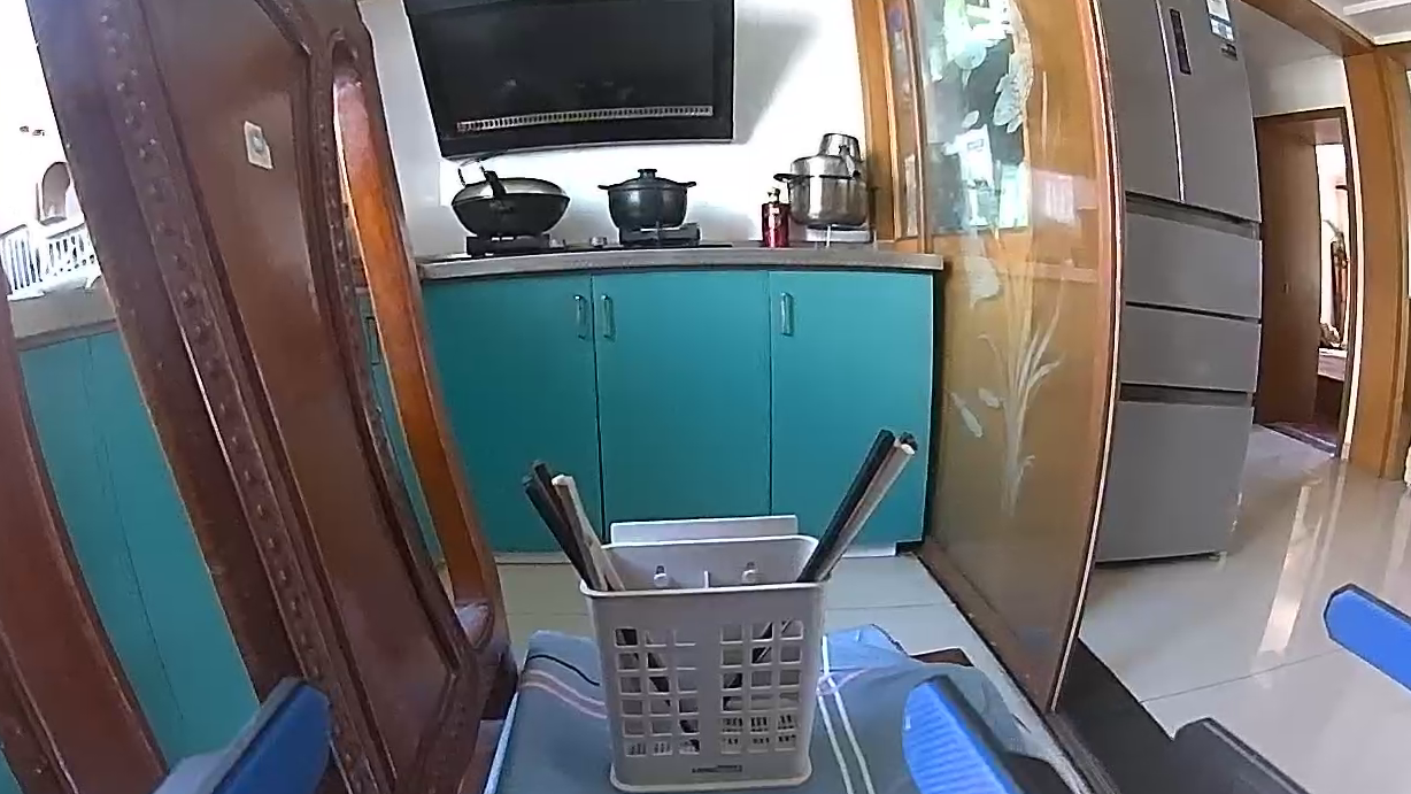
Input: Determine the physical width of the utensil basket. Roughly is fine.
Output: Roughly 13 cm.
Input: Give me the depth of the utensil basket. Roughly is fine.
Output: Roughly 40 cm.
